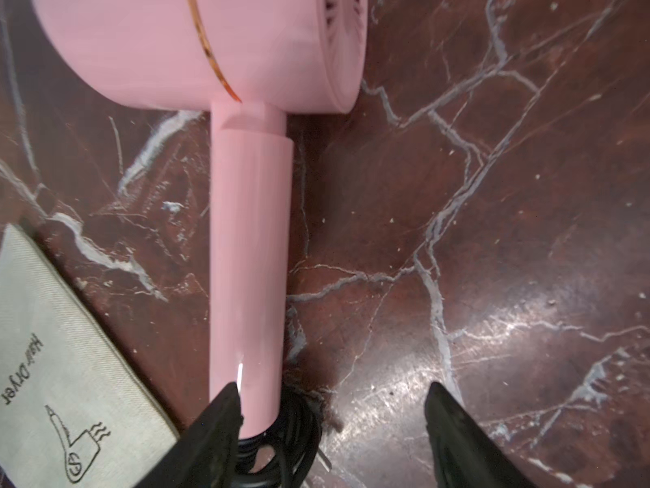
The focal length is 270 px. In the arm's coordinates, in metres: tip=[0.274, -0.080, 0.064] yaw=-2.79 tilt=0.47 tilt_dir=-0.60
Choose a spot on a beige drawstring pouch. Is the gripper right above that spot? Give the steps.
Beige drawstring pouch: pixel (49, 399)
Spot straight below the gripper: (361, 333)
Error right in the picture ≈ -0.266 m
Error up in the picture ≈ -0.087 m
Picture right, in the arm's axes = (cos(yaw), sin(yaw)) = (cos(-2.79), sin(-2.79)) = (-0.939, -0.344)
Picture up, in the arm's axes = (-sin(yaw), cos(yaw)) = (0.344, -0.939)
Move = error right · picture right + error up · picture up = -0.266 · (-0.939, -0.344) + (-0.087) · (0.344, -0.939) = (0.220, 0.173) m
Goal = tip + move = (0.274, -0.080) + (0.220, 0.173) = (0.494, 0.093) m
Length of the move = √(0.220² + 0.173²) = 0.280 m
Lined up (within 0.02 m)? 0.280 ≥ 0.02, so no
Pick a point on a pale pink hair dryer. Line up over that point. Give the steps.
Pale pink hair dryer: pixel (198, 55)
Spot straight below the gripper: (361, 333)
Error right in the picture ≈ -0.045 m
Error up in the picture ≈ 0.108 m
Picture right, in the arm's axes = (cos(yaw), sin(yaw)) = (cos(-2.79), sin(-2.79)) = (-0.939, -0.344)
Picture up, in the arm's axes = (-sin(yaw), cos(yaw)) = (0.344, -0.939)
Move = error right · picture right + error up · picture up = -0.045 · (-0.939, -0.344) + 0.108 · (0.344, -0.939) = (0.079, -0.086) m
Goal = tip + move = (0.274, -0.080) + (0.079, -0.086) = (0.353, -0.166) m
Length of the move = √(0.079² + (-0.086)²) = 0.117 m
Lined up already (within 0.02 m)? 0.117 ≥ 0.02, so no
